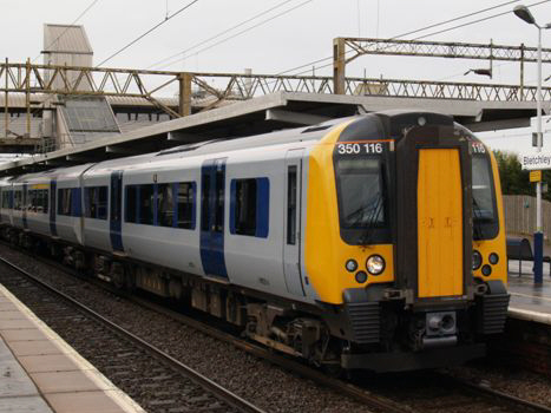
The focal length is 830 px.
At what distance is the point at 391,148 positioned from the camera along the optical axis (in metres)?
9.36

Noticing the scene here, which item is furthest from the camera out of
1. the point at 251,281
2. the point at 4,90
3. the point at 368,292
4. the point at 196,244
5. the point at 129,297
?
the point at 4,90

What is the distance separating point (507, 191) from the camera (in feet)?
151

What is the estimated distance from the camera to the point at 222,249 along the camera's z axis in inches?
482

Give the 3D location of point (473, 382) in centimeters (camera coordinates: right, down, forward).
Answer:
(245, 218, 1022)

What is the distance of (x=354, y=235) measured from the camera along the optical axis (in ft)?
29.9

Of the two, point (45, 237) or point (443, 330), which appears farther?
point (45, 237)

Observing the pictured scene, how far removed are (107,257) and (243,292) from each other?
29.2ft

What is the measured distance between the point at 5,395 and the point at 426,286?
4563mm

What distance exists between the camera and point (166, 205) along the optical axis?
14883 millimetres

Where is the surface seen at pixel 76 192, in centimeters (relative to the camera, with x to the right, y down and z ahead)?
(-540, -37, 2257)

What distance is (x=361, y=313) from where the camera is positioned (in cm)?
892

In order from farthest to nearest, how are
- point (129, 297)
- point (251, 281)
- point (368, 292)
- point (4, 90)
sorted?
point (4, 90) > point (129, 297) > point (251, 281) > point (368, 292)

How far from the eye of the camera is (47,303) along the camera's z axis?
17782mm

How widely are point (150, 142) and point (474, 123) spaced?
28.6ft

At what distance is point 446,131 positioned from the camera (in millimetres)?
9389

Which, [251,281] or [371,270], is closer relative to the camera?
[371,270]

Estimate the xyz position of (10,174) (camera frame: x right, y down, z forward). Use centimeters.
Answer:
(-1504, -183, 4726)

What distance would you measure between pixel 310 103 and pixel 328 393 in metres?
5.86

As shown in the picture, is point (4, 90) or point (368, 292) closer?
point (368, 292)

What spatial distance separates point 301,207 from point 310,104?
485 cm

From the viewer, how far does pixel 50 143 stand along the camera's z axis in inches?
2273

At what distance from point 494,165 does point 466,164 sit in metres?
1.09
